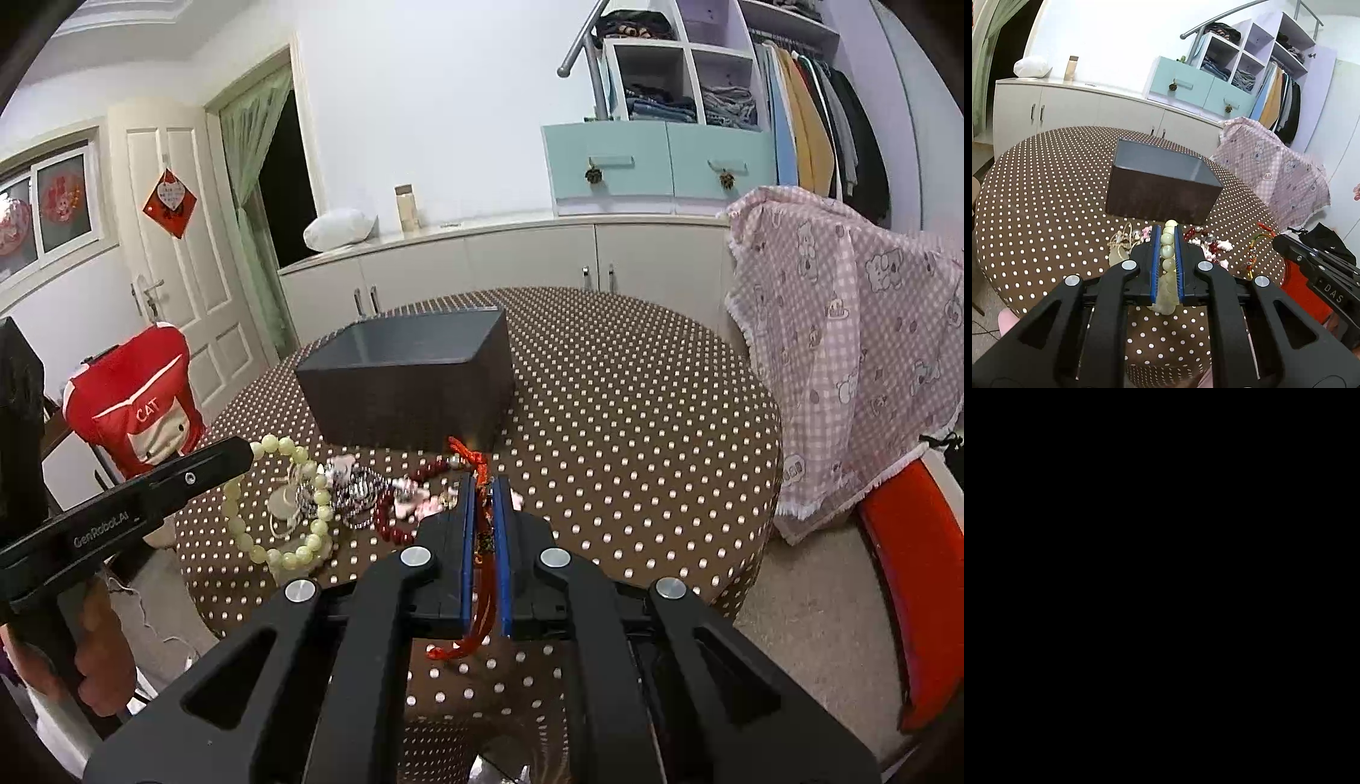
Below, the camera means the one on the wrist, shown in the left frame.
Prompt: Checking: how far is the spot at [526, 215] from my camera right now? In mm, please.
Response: 1201 millimetres

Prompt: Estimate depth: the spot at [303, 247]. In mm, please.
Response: 2127 millimetres

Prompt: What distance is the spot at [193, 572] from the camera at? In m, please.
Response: 0.170 metres

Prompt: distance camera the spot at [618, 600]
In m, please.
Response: 0.070 metres

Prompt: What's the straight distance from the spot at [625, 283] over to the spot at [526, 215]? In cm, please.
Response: 46.1 centimetres

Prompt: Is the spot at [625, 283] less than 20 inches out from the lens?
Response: No

